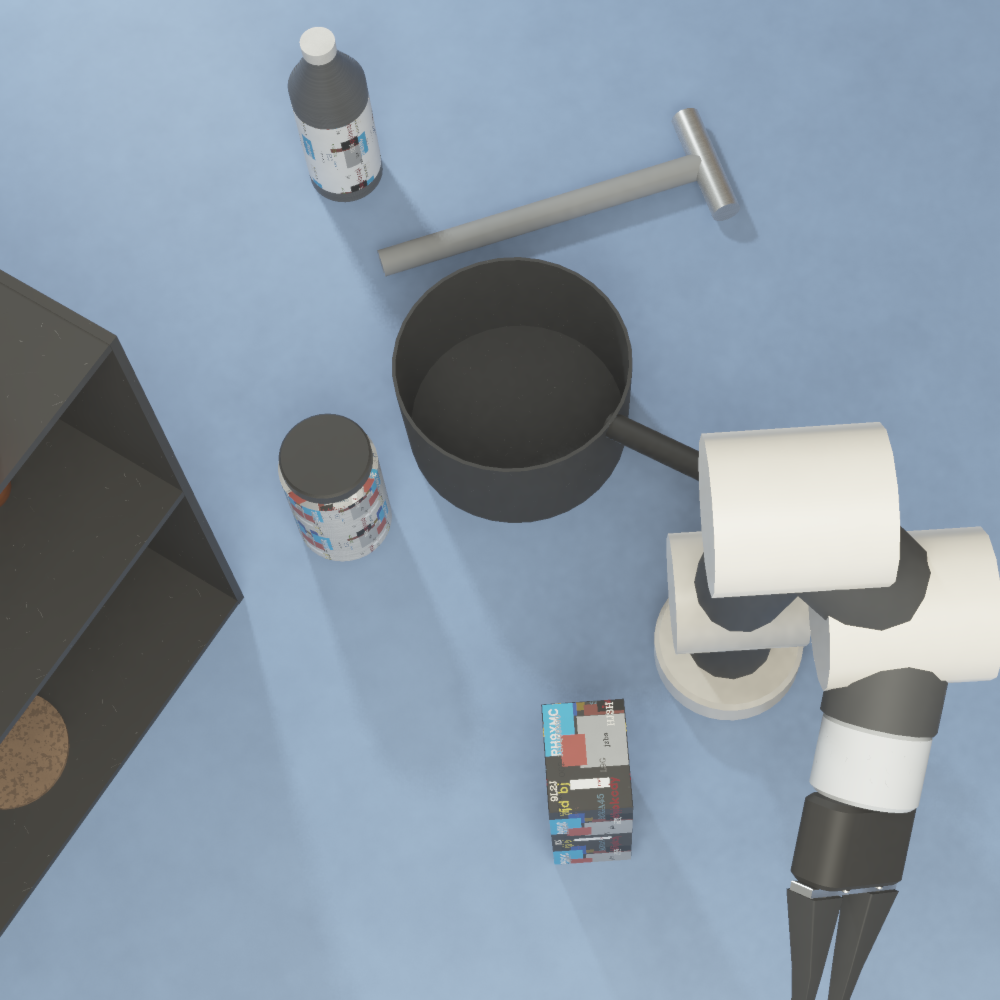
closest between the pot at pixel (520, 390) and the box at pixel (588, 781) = The box
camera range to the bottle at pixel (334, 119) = 1.71 meters
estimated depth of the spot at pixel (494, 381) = 1.75 meters
